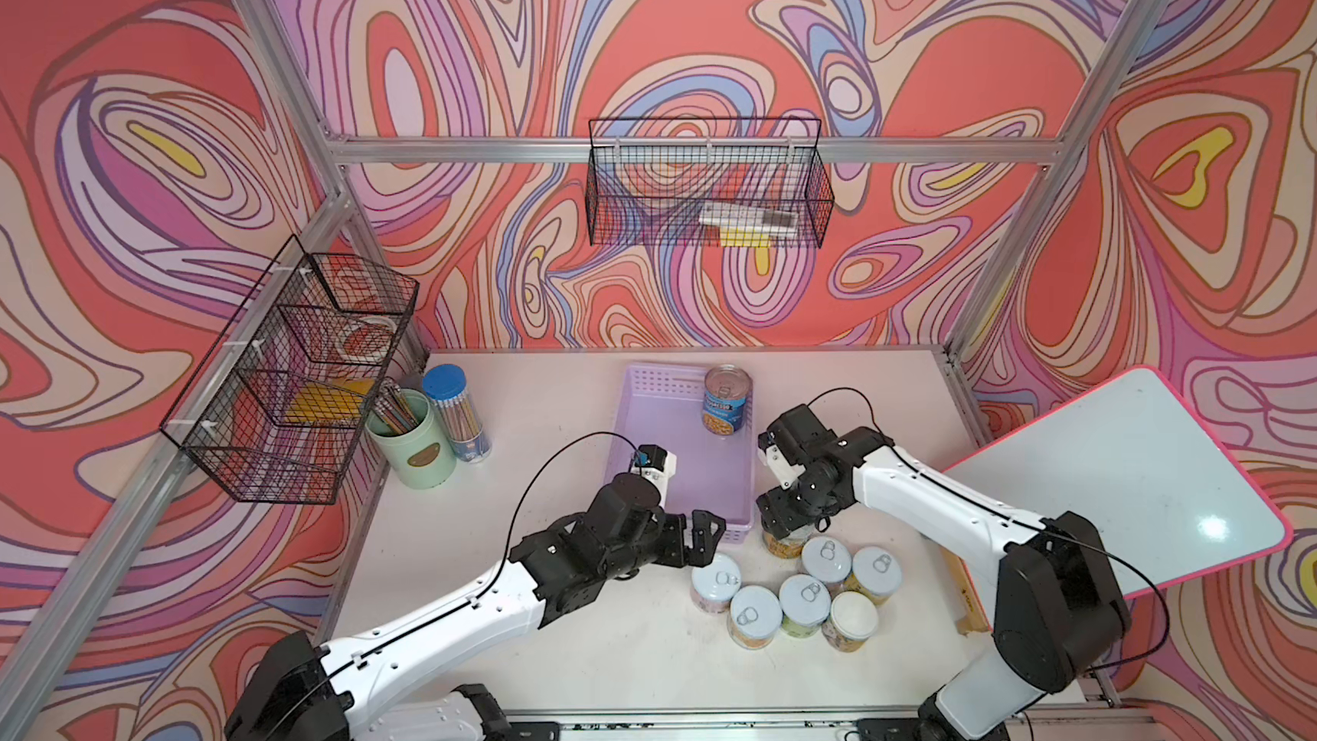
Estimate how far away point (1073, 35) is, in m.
0.81
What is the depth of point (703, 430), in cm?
109.5
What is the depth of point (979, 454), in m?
0.92
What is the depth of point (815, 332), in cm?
124.6
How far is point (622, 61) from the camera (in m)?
0.83
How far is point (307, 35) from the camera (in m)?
0.80
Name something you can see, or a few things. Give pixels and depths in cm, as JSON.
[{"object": "yellow item in wire basket", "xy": [314, 402], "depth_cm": 72.8}, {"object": "beige lid can", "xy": [853, 617], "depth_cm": 80.3}, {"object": "green pencil cup", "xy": [401, 424], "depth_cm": 93.4}, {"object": "blue lid pencil jar", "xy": [446, 385], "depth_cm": 91.1}]
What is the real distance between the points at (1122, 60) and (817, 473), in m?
0.75
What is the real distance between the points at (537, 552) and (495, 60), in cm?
71.9
